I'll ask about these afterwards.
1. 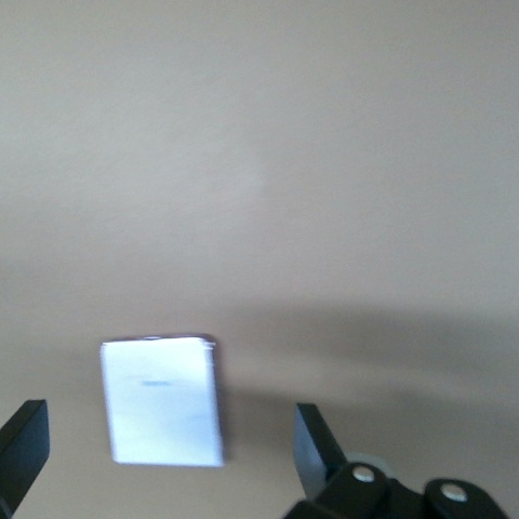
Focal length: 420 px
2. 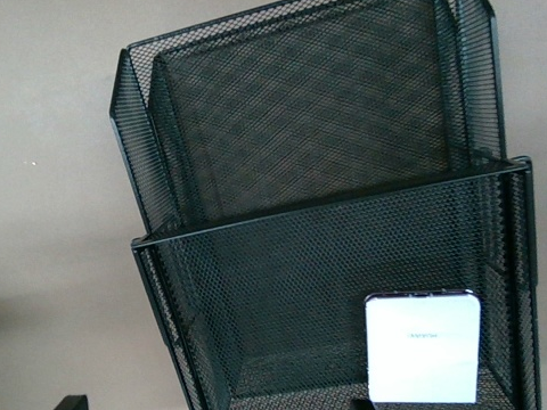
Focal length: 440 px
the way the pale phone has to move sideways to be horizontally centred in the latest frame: left.
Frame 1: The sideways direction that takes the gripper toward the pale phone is left.
